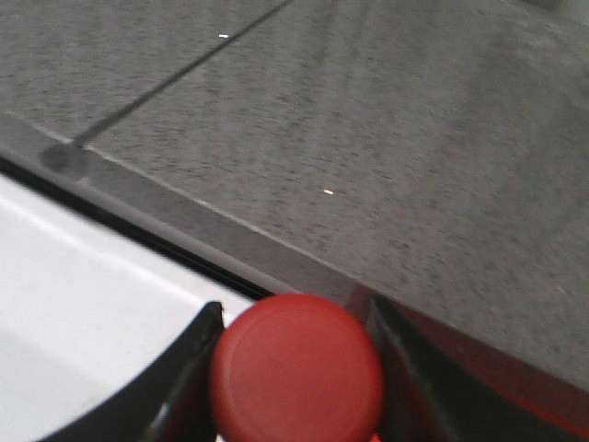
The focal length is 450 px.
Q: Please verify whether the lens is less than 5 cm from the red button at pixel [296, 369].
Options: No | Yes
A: No
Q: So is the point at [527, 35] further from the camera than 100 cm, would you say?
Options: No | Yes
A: No
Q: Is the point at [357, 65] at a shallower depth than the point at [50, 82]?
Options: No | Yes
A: No
